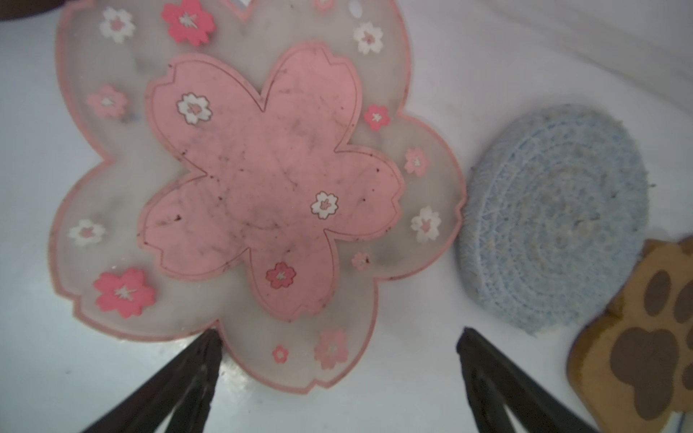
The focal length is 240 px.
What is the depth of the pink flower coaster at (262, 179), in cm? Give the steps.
Actual size ≈ 15.1 cm
Edge pixels: (67, 196), (465, 196)
Size in the image = 465 − 67 = 398 px
Depth = focal length × actual size / size in the image = 240 × 15.1 / 398 = 9.1 cm
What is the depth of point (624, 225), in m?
0.130
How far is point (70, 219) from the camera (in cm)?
8.2
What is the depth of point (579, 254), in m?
0.122
